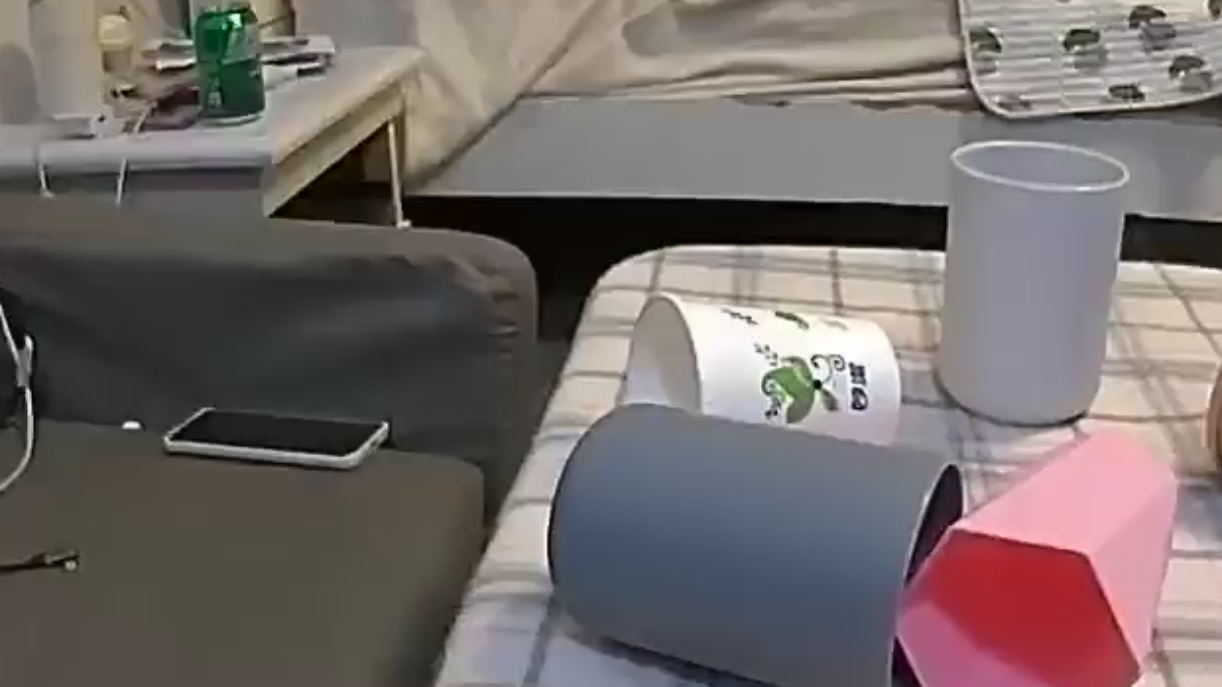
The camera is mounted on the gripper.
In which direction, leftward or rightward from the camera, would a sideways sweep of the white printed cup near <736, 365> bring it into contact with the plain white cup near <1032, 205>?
rightward
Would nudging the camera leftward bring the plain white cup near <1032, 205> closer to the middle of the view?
no
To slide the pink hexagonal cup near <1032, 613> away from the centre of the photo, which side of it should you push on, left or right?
left
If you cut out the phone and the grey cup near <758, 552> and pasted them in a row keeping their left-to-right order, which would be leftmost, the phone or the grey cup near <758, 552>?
the phone
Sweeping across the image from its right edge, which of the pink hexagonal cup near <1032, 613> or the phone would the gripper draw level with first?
the pink hexagonal cup
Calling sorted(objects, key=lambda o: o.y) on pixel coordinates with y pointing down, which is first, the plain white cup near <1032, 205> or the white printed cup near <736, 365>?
the plain white cup
